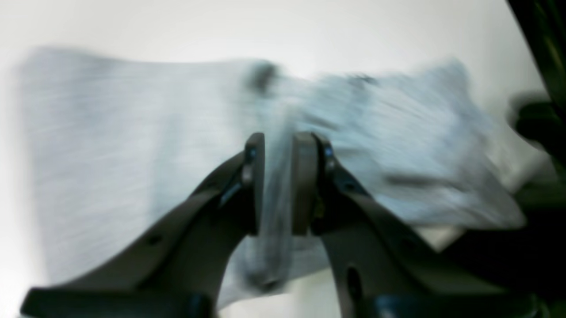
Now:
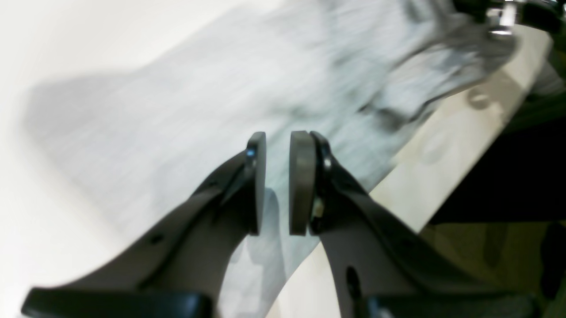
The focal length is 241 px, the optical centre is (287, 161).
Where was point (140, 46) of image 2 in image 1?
[285, 27]
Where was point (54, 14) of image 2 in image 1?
out of view
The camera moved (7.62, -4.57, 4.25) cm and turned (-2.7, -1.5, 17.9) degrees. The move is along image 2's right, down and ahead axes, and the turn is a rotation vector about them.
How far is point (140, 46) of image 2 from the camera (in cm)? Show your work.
Match in image 1: (285, 27)
Lens distortion: small
Without the rotation = (285, 27) rotated by (2.7, 1.5, -17.9) degrees = (247, 19)
Parallax in x = 247 - 140 = 107 px
Pixels from centre = 247 - 287 = -40 px
Depth = (focal length · move right - pixels from centre · move ahead) / parallax = (241 · 7.62 - (-40) · 4.25) / 107 = (1836.42 - (-170)) / 107 = 2006.42 / 107 = 18.8 cm
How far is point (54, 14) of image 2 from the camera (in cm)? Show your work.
Match in image 1: out of view, so can't triangulate
Estimated depth ≈ 17.5 cm
